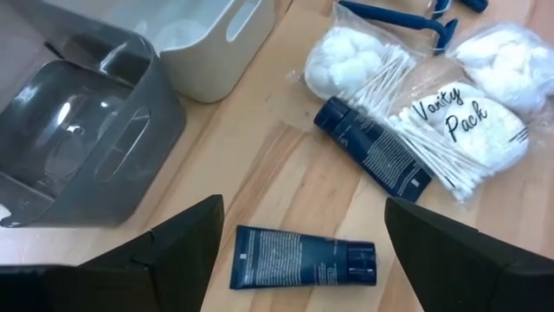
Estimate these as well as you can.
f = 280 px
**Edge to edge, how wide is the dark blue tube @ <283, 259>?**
3.3 cm

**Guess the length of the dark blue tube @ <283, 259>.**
10.0 cm

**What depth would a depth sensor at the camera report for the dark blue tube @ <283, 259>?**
19.6 cm

